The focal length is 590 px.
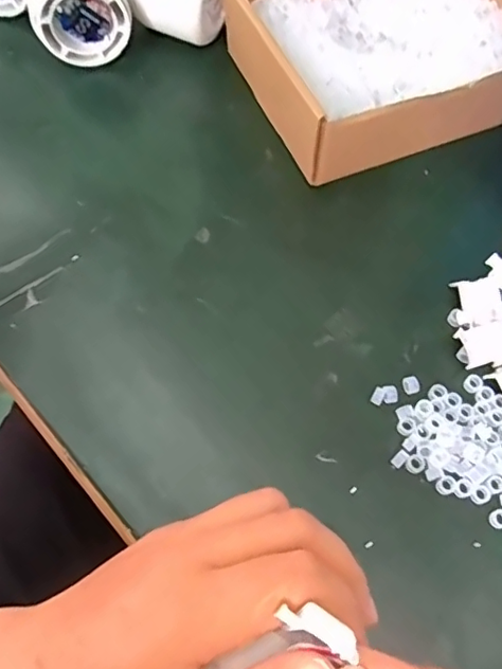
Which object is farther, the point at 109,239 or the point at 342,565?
the point at 109,239

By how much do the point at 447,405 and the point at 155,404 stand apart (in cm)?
15.0

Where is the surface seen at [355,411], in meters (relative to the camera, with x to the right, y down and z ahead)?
(0.054, 0.040, 0.299)

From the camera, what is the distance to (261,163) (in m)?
0.374

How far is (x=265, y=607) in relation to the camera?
183 millimetres

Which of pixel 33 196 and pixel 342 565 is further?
pixel 33 196

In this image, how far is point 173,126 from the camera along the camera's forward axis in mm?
394

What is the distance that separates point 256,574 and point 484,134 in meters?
0.325

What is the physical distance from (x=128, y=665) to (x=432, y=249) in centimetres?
26.7

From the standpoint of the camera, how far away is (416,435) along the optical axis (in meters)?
0.288

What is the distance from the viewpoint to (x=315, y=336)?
1.047 feet

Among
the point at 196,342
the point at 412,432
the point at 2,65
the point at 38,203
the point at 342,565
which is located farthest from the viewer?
the point at 2,65

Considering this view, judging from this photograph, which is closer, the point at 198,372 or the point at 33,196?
the point at 198,372

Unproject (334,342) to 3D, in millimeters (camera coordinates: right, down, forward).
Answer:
(46, 5, 318)

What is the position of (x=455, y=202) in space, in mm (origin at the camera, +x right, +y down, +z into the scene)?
(126, -81, 357)

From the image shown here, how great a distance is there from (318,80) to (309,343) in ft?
0.523

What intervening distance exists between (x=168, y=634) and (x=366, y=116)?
0.277 meters

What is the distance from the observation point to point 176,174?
1.231 ft

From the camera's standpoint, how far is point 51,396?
0.299 meters

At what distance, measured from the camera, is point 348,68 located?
0.371 meters

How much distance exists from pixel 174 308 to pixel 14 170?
136 millimetres

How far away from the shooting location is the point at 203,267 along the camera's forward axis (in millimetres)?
342

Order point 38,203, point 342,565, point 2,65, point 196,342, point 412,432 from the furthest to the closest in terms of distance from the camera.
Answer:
point 2,65
point 38,203
point 196,342
point 412,432
point 342,565
